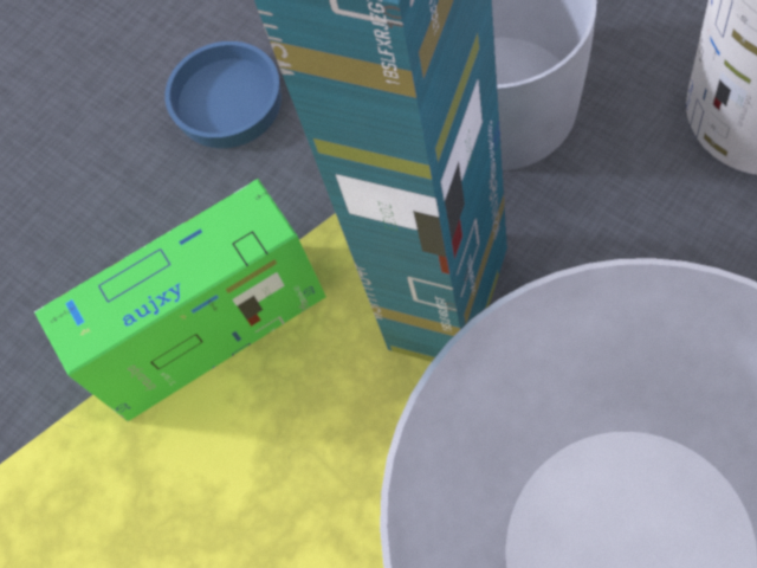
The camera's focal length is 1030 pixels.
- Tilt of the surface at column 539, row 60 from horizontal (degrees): 0°
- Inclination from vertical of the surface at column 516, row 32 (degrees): 7°
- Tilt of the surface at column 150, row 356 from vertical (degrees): 0°
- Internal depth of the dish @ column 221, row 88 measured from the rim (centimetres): 0.9 cm
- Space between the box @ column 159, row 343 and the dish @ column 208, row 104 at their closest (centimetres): 5.5 cm
